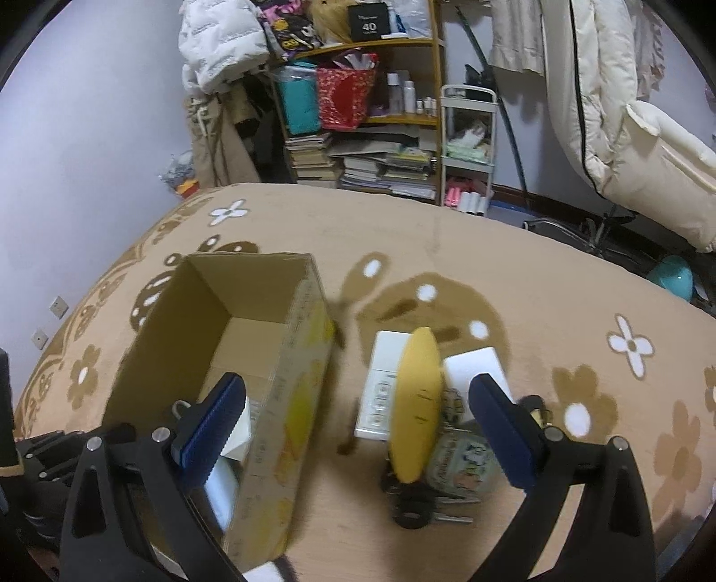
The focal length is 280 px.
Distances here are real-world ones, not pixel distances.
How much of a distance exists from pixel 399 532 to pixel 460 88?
106.4 cm

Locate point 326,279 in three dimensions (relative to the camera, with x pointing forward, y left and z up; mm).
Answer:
(341, 37, 22)

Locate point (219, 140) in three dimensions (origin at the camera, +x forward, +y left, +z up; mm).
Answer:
(1001, 624, 714)

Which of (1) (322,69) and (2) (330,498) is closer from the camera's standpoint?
(2) (330,498)

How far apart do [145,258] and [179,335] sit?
36.4cm

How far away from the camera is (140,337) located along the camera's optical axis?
0.602 feet

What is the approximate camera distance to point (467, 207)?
0.996 m

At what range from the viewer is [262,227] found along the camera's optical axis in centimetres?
43.9

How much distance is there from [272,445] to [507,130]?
1.307 meters

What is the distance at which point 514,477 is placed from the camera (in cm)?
6.0

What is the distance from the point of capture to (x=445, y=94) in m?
0.712

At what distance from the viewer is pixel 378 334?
0.270m

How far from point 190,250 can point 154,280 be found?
0.086 m

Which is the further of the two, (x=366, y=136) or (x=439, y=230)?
(x=366, y=136)

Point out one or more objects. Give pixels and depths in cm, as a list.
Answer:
- yellow case (416, 403): 20.7 cm

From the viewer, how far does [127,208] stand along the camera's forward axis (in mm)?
936

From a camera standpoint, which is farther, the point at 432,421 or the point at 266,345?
the point at 266,345

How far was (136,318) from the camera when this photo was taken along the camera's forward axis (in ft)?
1.099
